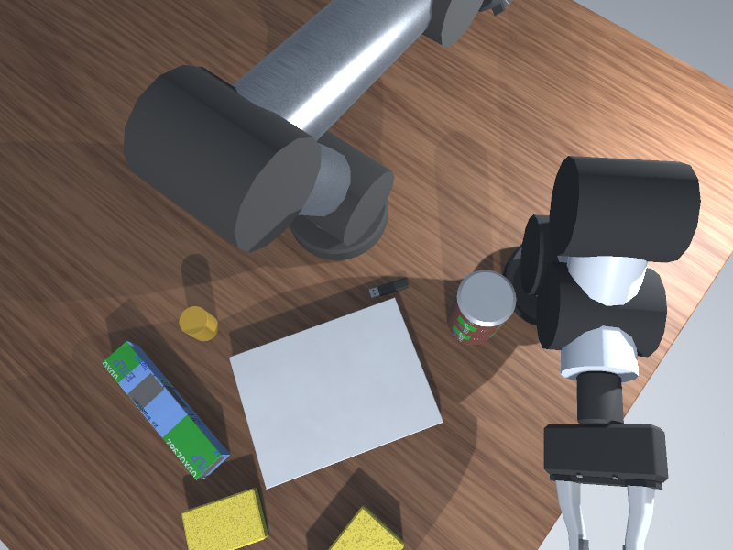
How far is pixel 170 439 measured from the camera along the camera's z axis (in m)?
0.660

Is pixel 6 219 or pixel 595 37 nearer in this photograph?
pixel 6 219

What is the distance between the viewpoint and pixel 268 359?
0.700 m

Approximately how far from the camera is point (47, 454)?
0.697m

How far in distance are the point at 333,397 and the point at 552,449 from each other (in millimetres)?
268

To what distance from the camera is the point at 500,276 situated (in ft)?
2.023

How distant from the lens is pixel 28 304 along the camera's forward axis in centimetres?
75.9

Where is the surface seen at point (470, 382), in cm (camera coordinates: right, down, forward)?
(13.4, 13.8, 70.2)

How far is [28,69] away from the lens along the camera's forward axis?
0.879 meters

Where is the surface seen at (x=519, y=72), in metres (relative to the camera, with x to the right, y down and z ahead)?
(0.236, -0.310, 0.839)

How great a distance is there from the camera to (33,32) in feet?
2.955

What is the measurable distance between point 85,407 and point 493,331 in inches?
20.91

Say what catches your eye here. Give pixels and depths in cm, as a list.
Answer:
- box (333, 392): 68.4 cm
- cylinder (198, 324): 69.2 cm
- can (480, 306): 60.7 cm

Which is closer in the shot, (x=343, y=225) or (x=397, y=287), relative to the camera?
(x=343, y=225)

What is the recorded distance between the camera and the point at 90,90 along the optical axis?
86.2cm

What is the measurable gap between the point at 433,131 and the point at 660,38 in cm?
154.9

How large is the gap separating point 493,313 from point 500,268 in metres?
0.158
